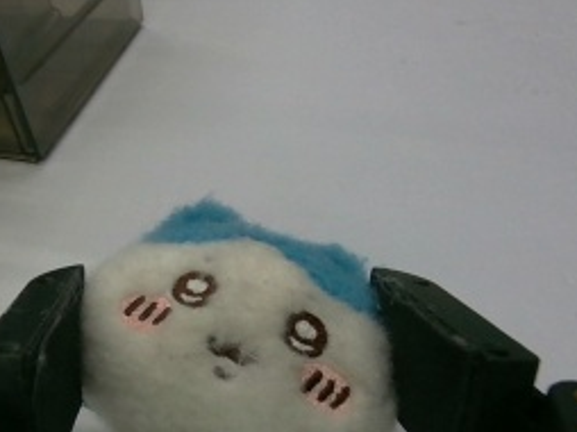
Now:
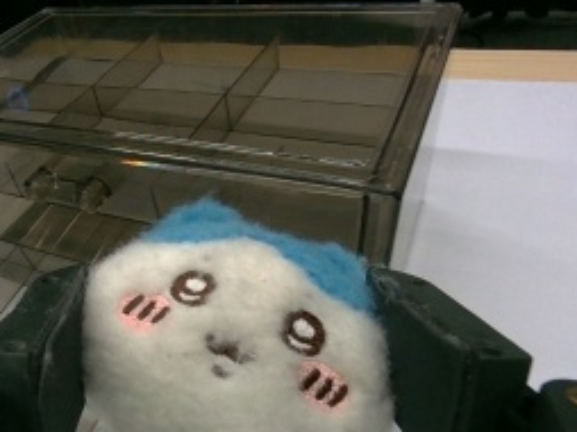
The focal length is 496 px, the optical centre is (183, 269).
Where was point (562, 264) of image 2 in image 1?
[241, 61]
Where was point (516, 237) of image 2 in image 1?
[212, 46]
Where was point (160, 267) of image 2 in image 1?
moved
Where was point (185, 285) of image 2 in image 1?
moved
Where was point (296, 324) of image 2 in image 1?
moved
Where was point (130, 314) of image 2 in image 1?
moved
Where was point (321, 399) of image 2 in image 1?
moved
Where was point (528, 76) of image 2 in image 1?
out of view
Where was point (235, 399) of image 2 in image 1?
moved
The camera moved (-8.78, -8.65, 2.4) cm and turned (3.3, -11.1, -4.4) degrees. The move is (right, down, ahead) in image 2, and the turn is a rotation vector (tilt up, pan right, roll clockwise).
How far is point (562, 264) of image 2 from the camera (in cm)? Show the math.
In image 1: (241, 61)
Lens distortion: small
Corrected for the turn = (241, 61) rotated by (-3.3, 11.1, 4.4) degrees = (355, 94)
Disparity in x = 355 - 562 = -207 px
Pixels from centre = 355 - 183 = 172 px
Depth = (focal length * move right - pixels from centre * move ahead) / disparity = (496 * (-8.78) - 172 * 2.4) / (-207) = (-4354.88 - 412.8) / (-207) = -4767.68 / (-207) = 23.0 cm
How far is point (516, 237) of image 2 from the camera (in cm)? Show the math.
In image 1: (212, 46)
Lens distortion: small
Corrected for the turn = (212, 46) rotated by (-3.3, 11.1, 4.4) degrees = (325, 79)
Disparity in x = 325 - 516 = -191 px
Pixels from centre = 325 - 183 = 142 px
Depth = (focal length * move right - pixels from centre * move ahead) / disparity = (496 * (-8.78) - 142 * 2.4) / (-191) = (-4354.88 - 340.8) / (-191) = -4695.68 / (-191) = 24.6 cm
